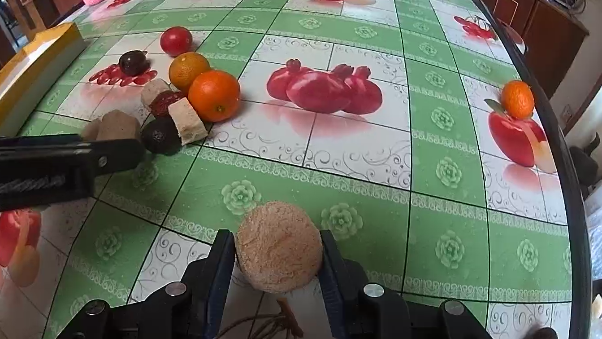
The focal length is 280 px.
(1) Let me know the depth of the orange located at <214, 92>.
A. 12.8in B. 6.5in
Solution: B
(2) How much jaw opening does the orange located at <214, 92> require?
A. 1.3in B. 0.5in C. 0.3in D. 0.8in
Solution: A
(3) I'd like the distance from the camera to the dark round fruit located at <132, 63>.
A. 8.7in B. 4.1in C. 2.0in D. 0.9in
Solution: A
